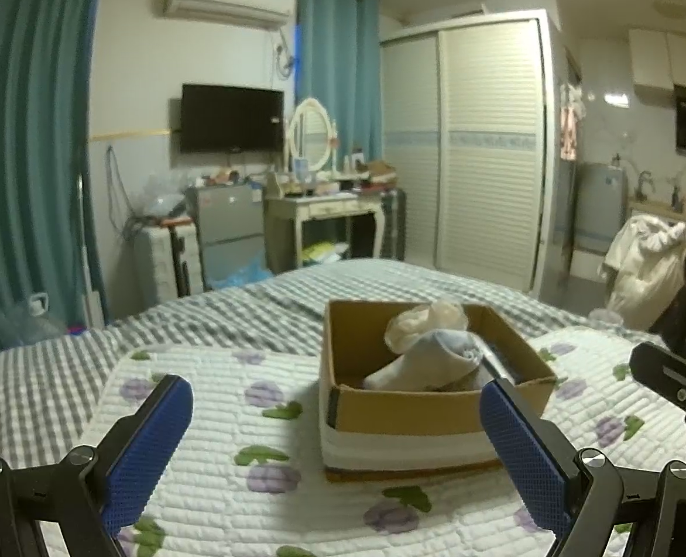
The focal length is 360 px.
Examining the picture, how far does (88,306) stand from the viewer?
163.9cm

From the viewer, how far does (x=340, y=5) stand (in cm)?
233.8

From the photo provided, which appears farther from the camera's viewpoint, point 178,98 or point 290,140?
point 290,140

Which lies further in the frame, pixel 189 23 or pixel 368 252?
pixel 368 252

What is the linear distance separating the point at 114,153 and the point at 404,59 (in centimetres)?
230.9

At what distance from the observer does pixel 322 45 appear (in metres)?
2.345

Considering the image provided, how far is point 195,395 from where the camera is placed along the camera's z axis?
1.254ft

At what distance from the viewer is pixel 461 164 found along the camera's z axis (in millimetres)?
2466

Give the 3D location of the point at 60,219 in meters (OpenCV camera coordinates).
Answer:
(-1.583, -0.333, 1.554)

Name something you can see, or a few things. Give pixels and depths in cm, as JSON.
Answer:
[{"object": "flowered quilt", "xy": [277, 530], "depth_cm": 24.4}, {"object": "cardboard box", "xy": [394, 413], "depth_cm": 27.1}, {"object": "rolled pale blue-grey cloth", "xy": [429, 364], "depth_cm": 34.8}]

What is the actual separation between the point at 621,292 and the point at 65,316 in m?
2.938

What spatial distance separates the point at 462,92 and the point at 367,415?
2628 millimetres

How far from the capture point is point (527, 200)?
215.9 centimetres

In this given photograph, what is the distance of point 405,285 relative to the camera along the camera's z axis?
732mm

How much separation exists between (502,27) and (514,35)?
11.8 cm

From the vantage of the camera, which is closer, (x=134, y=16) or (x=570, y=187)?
(x=134, y=16)

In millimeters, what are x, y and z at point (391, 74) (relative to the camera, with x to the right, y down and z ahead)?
(428, -1741, 2711)

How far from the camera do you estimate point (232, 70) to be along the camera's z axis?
2.008m
